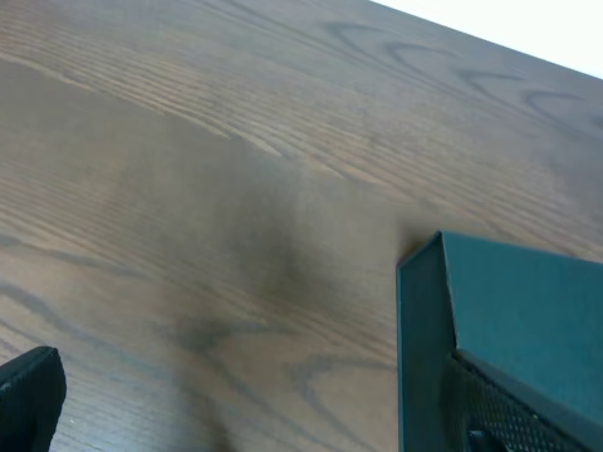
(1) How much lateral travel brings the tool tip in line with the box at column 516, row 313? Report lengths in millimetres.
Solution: It comes to 202 mm to the right.
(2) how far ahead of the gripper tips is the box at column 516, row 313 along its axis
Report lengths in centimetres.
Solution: 17.5 cm forward.
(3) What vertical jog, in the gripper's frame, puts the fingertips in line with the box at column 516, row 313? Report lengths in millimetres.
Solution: Shift 121 mm down.
